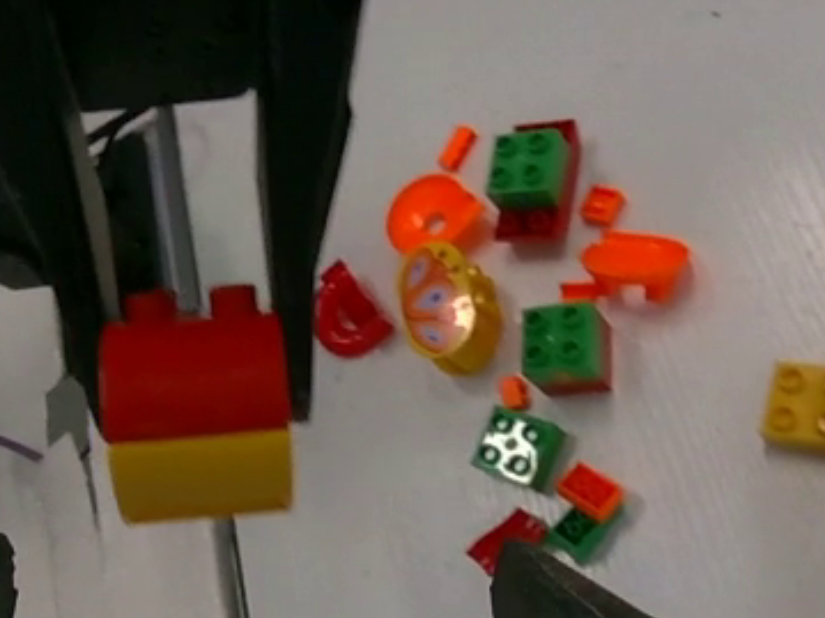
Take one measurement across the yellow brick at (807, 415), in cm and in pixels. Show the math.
True size ≈ 3.5 cm
Edges: (801, 448), (819, 365)
Apparent size = √((819 - 801)² + (448 - 365)²) = 85 px
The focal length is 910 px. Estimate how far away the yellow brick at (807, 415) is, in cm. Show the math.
Distance from the camera = focal length · true size / apparent size = 910 · 3.5 / 85 = 37.5 cm
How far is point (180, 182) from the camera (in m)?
0.619
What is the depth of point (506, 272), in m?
0.466
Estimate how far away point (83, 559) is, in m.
0.594
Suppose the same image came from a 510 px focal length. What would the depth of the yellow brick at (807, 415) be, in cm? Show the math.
Distance from the camera = focal length · true size / apparent size = 510 · 3.5 / 85 = 21.0 cm
